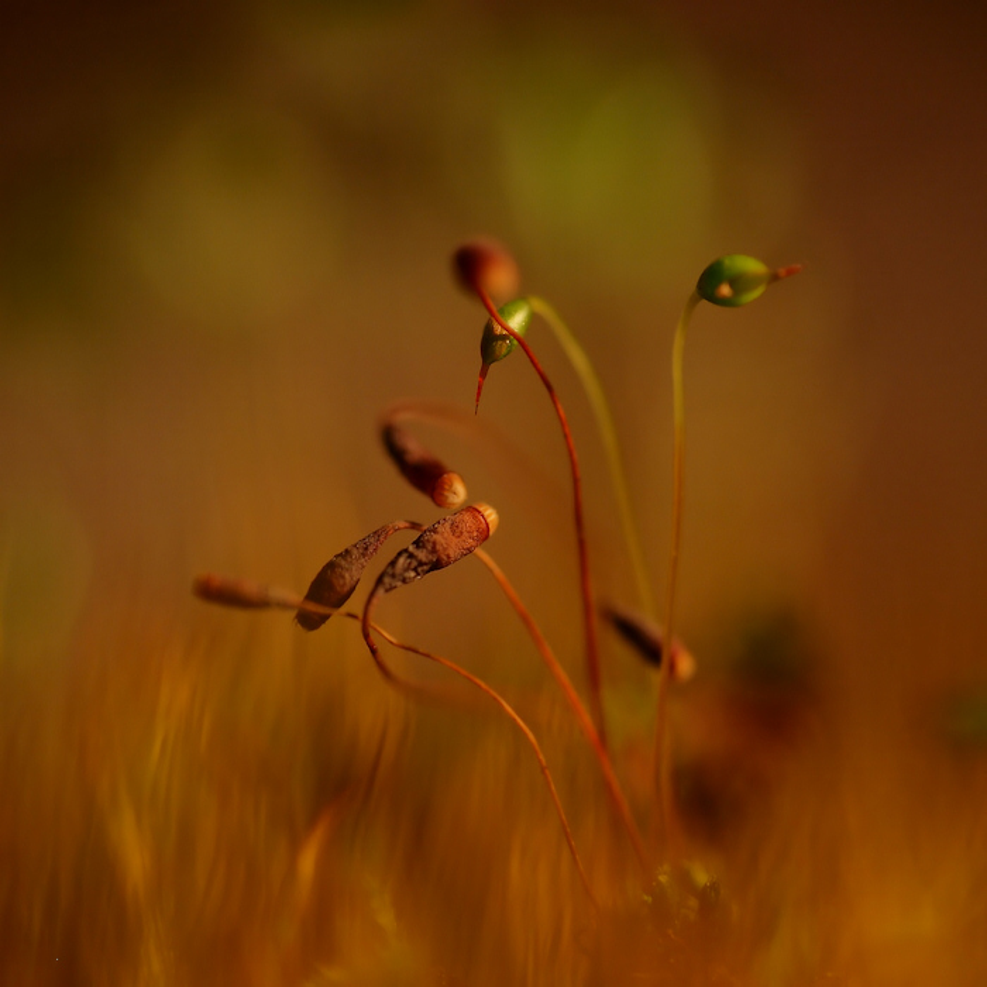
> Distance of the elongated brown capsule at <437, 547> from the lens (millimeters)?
23 mm
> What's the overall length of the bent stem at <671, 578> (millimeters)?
13 mm
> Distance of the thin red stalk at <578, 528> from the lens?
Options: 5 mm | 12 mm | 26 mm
26 mm
